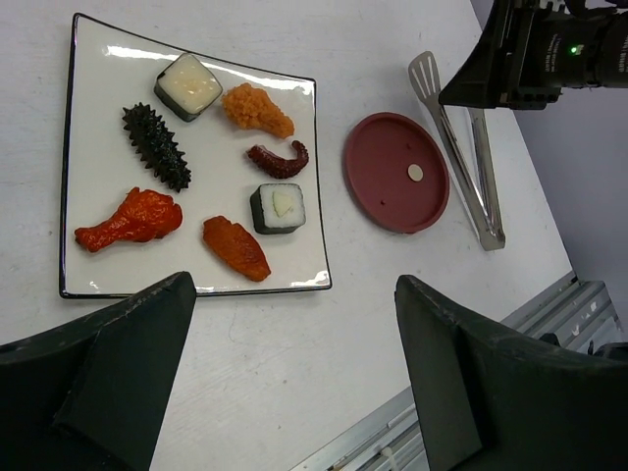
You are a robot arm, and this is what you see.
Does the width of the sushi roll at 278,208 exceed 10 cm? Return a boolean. false
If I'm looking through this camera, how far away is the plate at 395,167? about 45.3 cm
